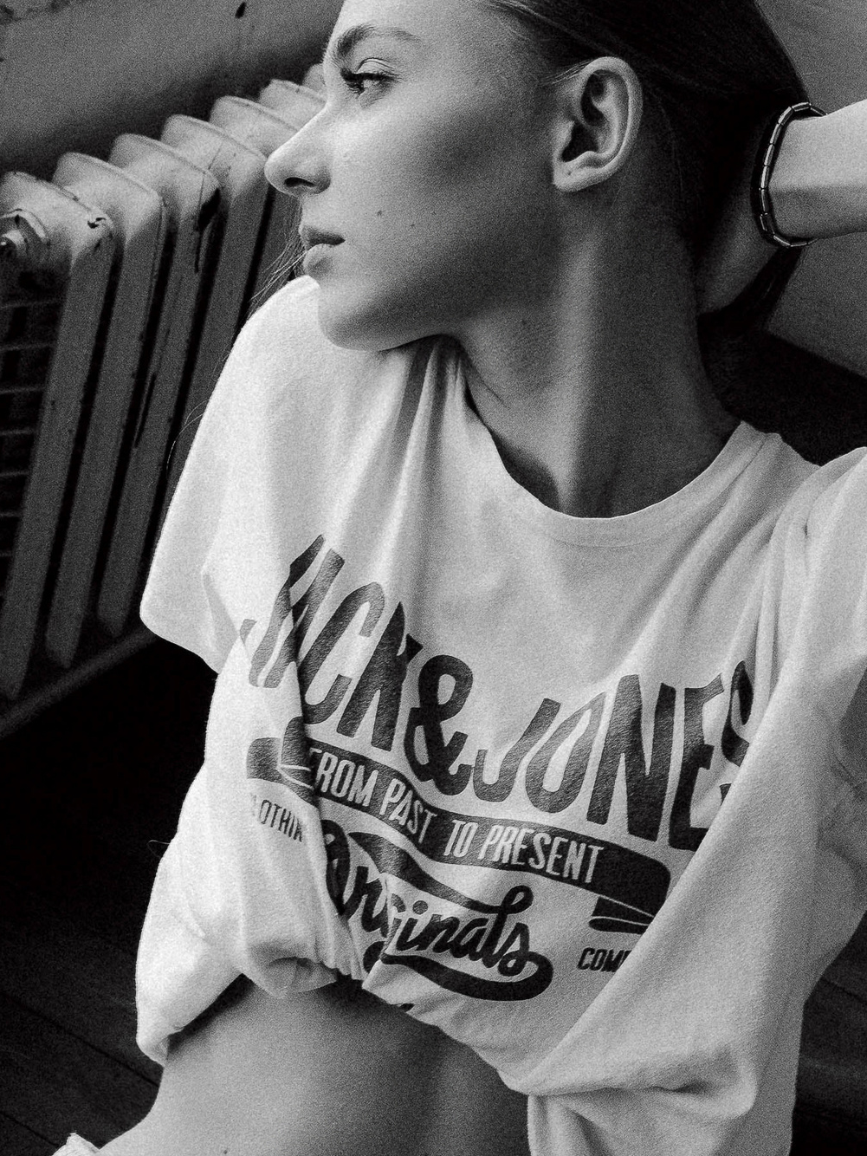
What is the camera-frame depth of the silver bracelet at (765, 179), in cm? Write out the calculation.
Opposite edges: (791, 102), (780, 251)
Actual size across the line of sight: about 6.4 cm
Size in pixels = sqrt((791 - 780)^2 + (251 - 102)^2) = 149 px
Focal length: about 2460 px
Distance = focal length * actual size / size in pixels = 2460 * 6.4 / 149 = 105.7 cm
